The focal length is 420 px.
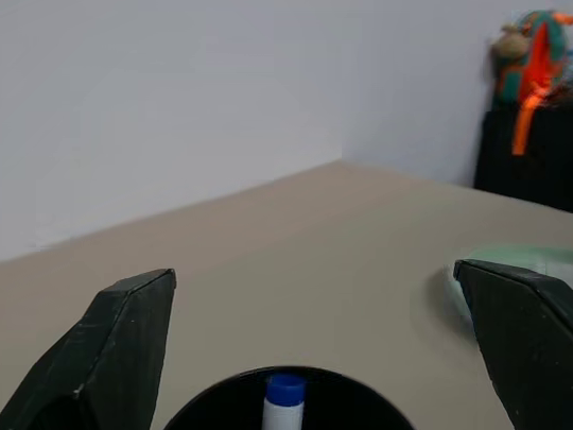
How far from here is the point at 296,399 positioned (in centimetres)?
19.1

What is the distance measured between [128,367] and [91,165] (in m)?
0.505

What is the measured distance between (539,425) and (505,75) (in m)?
1.229

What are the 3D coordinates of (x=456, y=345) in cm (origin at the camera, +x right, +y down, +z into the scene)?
(13.1, 10.1, 32.1)

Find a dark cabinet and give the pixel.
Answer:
(549, 156)

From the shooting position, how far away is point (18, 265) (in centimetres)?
44.5

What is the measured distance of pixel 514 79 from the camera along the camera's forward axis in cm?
109.4

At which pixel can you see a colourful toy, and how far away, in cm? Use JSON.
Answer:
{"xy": [534, 54], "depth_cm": 104.9}

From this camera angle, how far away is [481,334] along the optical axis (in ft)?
0.302

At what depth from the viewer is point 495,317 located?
87 millimetres

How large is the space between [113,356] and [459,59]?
3.692 feet

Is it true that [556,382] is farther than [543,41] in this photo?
No

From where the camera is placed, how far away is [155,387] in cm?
8.3

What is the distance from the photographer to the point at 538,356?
0.237ft

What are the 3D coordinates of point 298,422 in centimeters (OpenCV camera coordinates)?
(0.6, 9.6, 19.0)

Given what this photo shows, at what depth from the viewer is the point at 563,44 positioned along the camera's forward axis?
1.061m

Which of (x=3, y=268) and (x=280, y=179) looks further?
(x=280, y=179)

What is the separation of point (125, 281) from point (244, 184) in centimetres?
61.8

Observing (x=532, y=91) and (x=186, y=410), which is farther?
(x=532, y=91)
